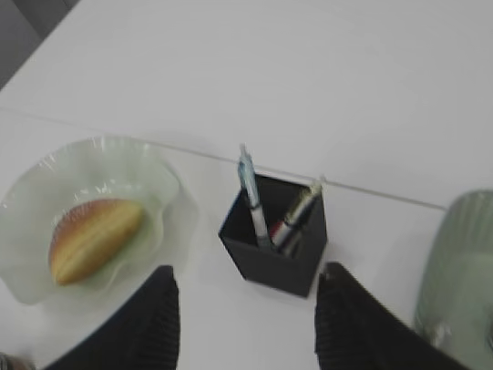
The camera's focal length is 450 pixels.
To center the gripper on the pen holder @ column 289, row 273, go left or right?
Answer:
Right.
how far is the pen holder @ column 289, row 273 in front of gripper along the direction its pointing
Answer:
0.228 metres.
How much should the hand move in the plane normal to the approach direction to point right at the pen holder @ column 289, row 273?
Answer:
Right by 0.043 metres, then down by 0.165 metres.
